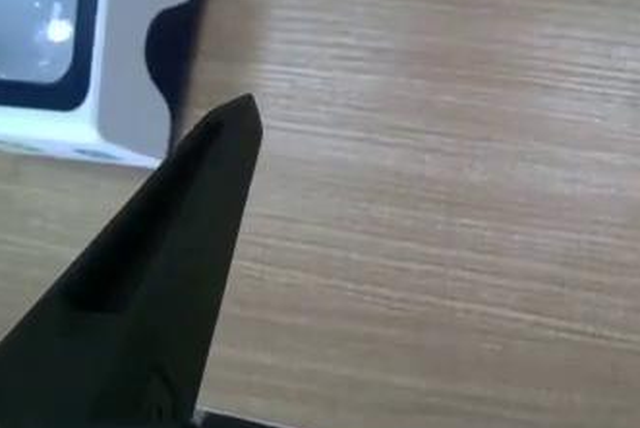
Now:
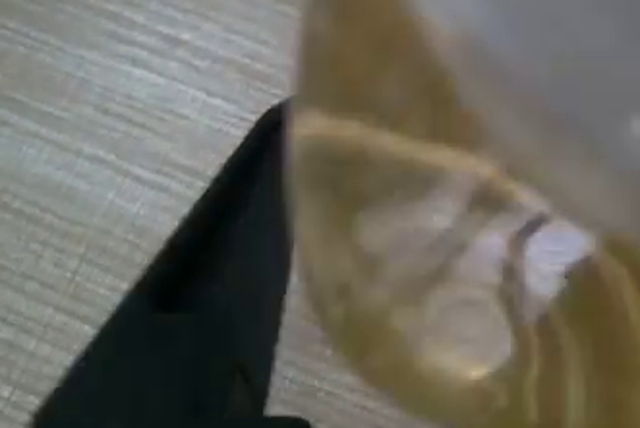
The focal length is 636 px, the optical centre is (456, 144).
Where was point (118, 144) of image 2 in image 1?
[366, 126]
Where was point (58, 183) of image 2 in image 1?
[339, 159]
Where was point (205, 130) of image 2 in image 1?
[417, 103]
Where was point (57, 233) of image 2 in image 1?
[349, 190]
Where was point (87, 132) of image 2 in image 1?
[345, 124]
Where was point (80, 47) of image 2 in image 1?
[321, 71]
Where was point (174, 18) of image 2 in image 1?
[373, 35]
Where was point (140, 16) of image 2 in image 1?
[351, 40]
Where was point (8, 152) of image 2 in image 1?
[303, 148]
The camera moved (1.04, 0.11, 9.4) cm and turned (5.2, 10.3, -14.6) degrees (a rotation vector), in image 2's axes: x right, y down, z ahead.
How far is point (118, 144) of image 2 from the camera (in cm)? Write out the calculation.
Same point in image 1: (366, 126)
Lens distortion: small
Without the rotation = (366, 126) rotated by (-5.2, -10.3, 14.6) degrees = (247, 146)
Shift in x = 247 - 118 = 129 px
Pixels from centre = 247 - 456 = -209 px
Depth = (focal length · move right - pixels from centre · move ahead) / shift = (636 · 1.04 - (-209) · 9.4) / 129 = (661.44 - (-1964.6)) / 129 = 2626.04 / 129 = 20.4 cm
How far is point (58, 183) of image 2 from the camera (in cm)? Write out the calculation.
Same point in image 1: (339, 159)
Lens distortion: small
Without the rotation = (339, 159) rotated by (-5.2, -10.3, 14.6) degrees = (208, 172)
Shift in x = 208 - 58 = 150 px
Pixels from centre = 208 - 456 = -248 px
Depth = (focal length · move right - pixels from centre · move ahead) / shift = (636 · 1.04 - (-248) · 9.4) / 150 = (661.44 - (-2331.2)) / 150 = 2992.64 / 150 = 20.0 cm
